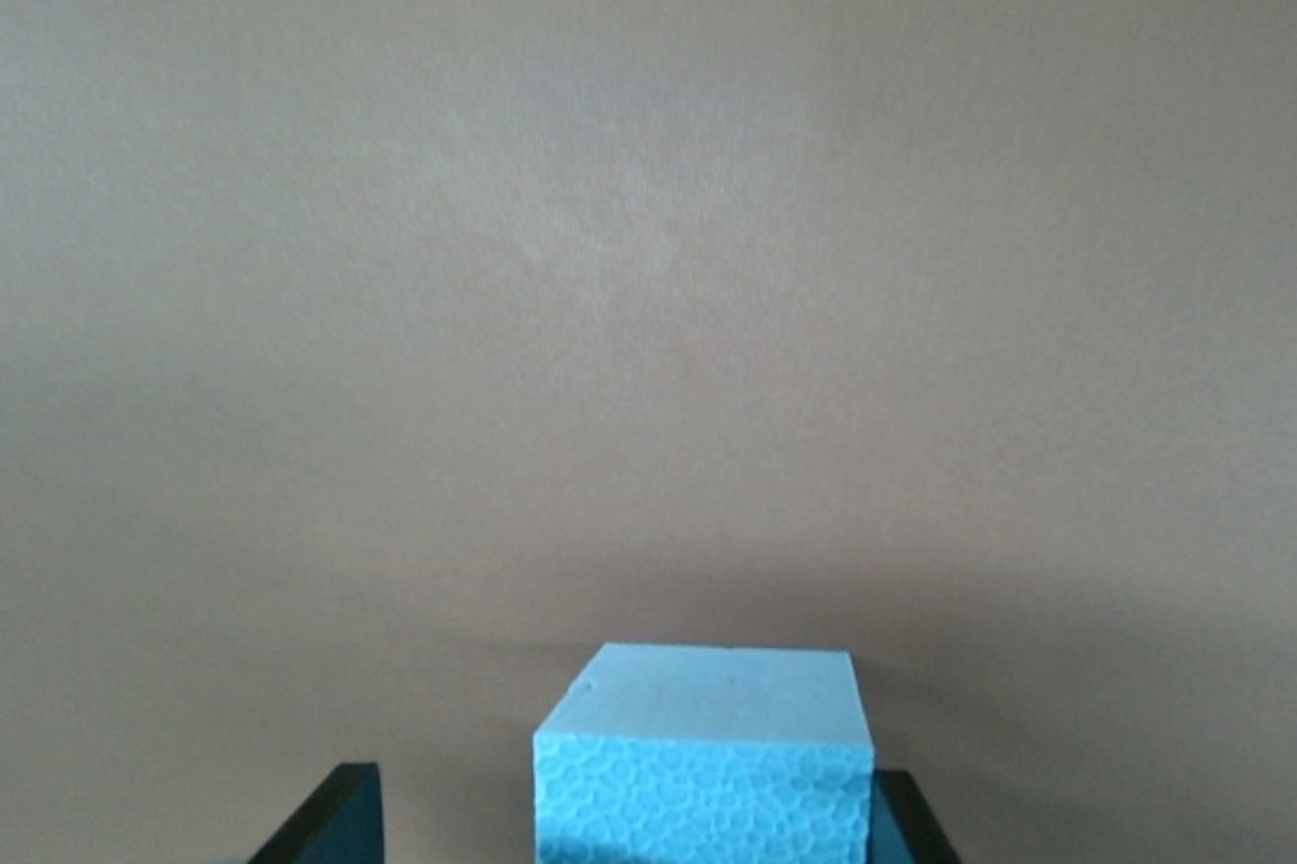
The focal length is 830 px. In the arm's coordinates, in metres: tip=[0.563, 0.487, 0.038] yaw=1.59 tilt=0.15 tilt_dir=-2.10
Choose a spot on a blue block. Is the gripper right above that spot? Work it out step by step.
Blue block: pixel (705, 824)
Going straight down, the gripper lands at: (633, 785)
Offset right in the image ≈ 0.016 m
Offset up in the image ≈ 0.002 m
Image right, in the arm's axes = (cos(yaw), sin(yaw)) = (cos(1.59), sin(1.59)) = (-0.019, 1.000)
Image up, in the arm's axes = (-sin(yaw), cos(yaw)) = (-1.000, -0.019)
Move = offset right × image right + offset up × image up = 0.016 × (-0.019, 1.000) + 0.002 × (-1.000, -0.019) = (-0.002, 0.016) m
New position = tip + move = (0.563, 0.487) + (-0.002, 0.016) = (0.561, 0.503) m
Length of the move = √((-0.002)² + 0.016²) = 0.016 m
Lined up (within 0.02 m)? 0.016 < 0.02, so yes
